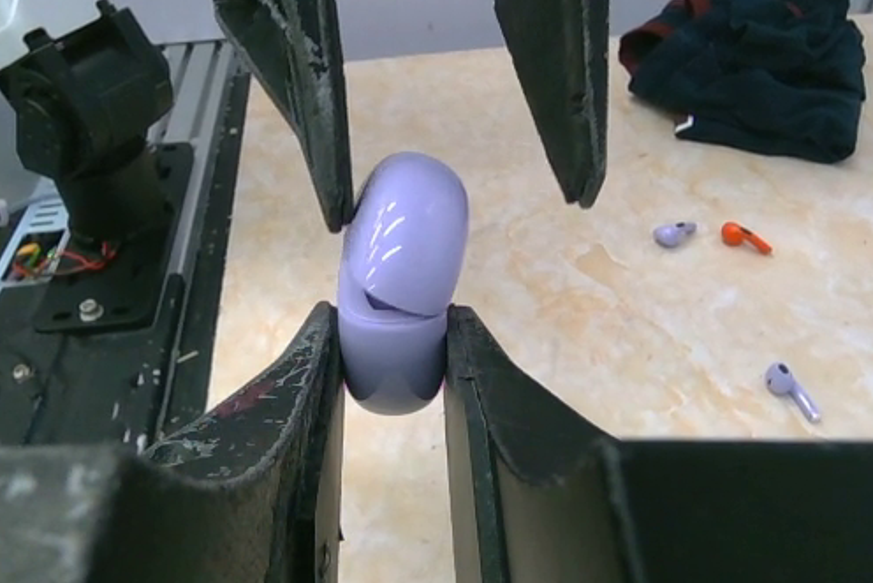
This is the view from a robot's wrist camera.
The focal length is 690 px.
I'd like the real length of the pale purple charging case, please.
Answer:
around 4.9 cm
narrower than 0.9 cm, the pale purple charging case? Yes or no?
Answer:
no
What distance separates the pale purple charging case seen at x=407, y=236 from the black cloth seen at x=759, y=60?
Answer:
around 52.1 cm
Can you tell me which is farther away, the black cloth or the pale purple charging case?
Answer:
the black cloth
